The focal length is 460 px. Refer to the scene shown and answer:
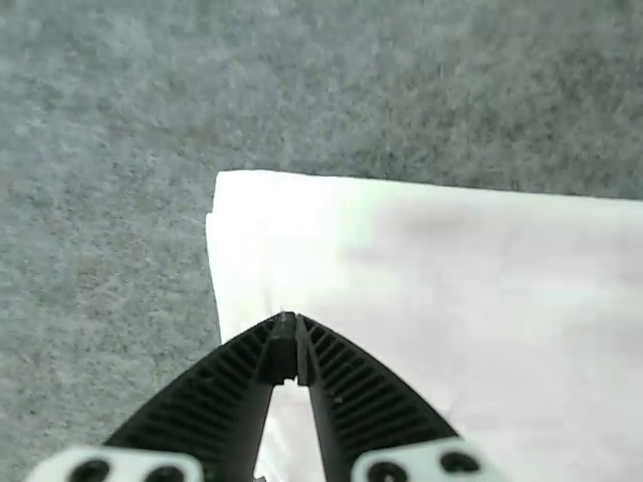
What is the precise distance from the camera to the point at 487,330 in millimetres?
182

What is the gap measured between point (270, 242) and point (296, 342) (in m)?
0.062

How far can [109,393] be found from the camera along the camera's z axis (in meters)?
0.200

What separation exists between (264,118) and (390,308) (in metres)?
0.084

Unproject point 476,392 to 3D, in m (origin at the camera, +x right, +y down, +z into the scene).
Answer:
(0.068, 0.064, 0.189)

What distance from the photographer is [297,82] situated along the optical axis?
0.474ft

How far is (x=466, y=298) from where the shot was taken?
6.94 inches

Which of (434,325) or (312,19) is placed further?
(434,325)

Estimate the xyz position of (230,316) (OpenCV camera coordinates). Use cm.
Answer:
(-3.2, 3.2, 18.2)

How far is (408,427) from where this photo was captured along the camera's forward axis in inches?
3.22

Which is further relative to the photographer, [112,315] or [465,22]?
[112,315]

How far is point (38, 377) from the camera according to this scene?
0.196m

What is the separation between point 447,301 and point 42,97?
15.8 cm

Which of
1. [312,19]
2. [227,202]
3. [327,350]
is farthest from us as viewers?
[227,202]

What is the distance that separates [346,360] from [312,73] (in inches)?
3.52

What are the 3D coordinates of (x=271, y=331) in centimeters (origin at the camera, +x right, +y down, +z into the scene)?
(-1.0, 2.4, 11.6)

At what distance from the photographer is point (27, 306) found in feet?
0.595

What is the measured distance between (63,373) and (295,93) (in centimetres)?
15.2

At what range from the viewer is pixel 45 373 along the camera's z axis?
195 mm

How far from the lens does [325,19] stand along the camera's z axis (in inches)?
5.40

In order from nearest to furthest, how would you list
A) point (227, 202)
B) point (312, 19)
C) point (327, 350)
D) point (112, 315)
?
1. point (327, 350)
2. point (312, 19)
3. point (227, 202)
4. point (112, 315)

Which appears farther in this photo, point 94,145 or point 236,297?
point 236,297

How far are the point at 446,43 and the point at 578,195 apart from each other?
7.1 cm
